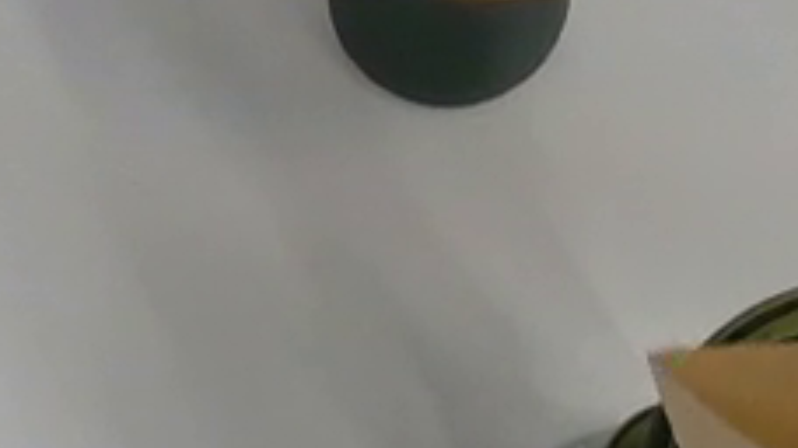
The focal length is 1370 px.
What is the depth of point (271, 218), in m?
0.51
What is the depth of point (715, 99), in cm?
51.3
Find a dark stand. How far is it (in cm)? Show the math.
Position in the image: (446, 50)
Edge pixels: (332, 7), (545, 61)
Size in pixels = √((545 - 332)² + (61 - 7)²) = 220 px
True size ≈ 8.2 cm
Distance from the camera = focal length · true size / size in pixels = 1370 · 8.2 / 220 = 51.1 cm
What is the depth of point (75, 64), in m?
0.52
